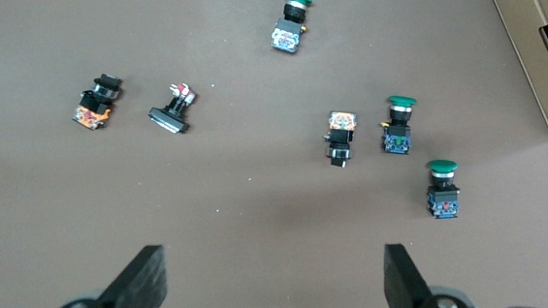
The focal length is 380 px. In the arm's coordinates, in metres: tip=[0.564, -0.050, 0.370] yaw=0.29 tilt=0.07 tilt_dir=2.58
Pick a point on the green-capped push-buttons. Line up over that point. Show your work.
Green-capped push-buttons: at (394, 126)
Spot straight below the gripper: (301, 147)
Error right in the image ≈ 0.126 m
Error up in the image ≈ 0.031 m
Image right, in the arm's axes = (cos(yaw), sin(yaw)) = (cos(0.29), sin(0.29)) = (0.958, 0.286)
Image up, in the arm's axes = (-sin(yaw), cos(yaw)) = (-0.286, 0.958)
Move = error right × image right + error up × image up = 0.126 × (0.958, 0.286) + 0.031 × (-0.286, 0.958) = (0.112, 0.066) m
Goal = tip + move = (0.564, -0.050) + (0.112, 0.066) = (0.676, 0.016) m
Distance to move = √(0.112² + 0.066²) = 0.130 m
Lined up before the move (within 0.02 m)? 0.130 ≥ 0.02, so no
